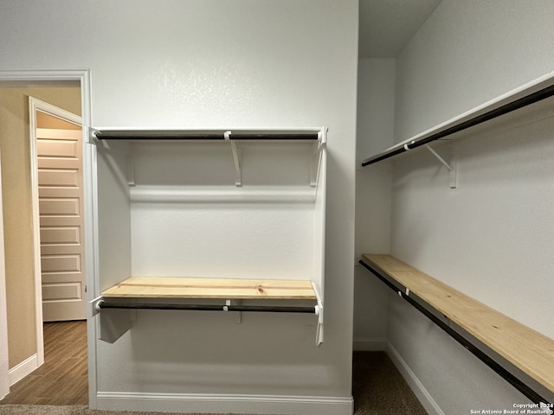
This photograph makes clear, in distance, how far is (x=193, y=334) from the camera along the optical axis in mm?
1651

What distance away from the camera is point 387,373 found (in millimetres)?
2018

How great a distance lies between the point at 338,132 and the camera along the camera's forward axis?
5.16ft

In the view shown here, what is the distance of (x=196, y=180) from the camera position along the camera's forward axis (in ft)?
5.36

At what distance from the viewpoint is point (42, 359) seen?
2184 mm

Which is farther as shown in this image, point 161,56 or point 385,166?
point 385,166

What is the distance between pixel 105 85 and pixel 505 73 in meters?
2.16

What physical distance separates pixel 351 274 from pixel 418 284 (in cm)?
38

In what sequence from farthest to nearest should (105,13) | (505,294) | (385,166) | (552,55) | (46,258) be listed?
1. (46,258)
2. (385,166)
3. (105,13)
4. (505,294)
5. (552,55)

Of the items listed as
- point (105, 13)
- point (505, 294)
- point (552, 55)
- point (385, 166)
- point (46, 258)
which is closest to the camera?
point (552, 55)

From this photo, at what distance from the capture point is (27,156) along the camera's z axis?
2072mm

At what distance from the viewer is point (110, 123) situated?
160 centimetres

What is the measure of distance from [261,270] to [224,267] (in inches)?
9.5

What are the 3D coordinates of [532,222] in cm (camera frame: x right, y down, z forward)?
(101, 6, 100)

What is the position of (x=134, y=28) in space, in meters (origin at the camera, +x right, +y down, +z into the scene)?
(-0.88, -1.11, 1.57)

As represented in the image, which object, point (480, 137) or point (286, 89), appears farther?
point (286, 89)

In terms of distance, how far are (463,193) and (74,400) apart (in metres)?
2.83

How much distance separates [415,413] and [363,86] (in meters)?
2.50

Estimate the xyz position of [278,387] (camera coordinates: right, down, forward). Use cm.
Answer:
(1, 116, 163)

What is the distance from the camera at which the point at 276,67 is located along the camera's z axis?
1.57 meters

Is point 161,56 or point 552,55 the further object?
point 161,56

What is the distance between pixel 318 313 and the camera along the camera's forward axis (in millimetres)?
1305

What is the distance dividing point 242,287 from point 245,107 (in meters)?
1.10
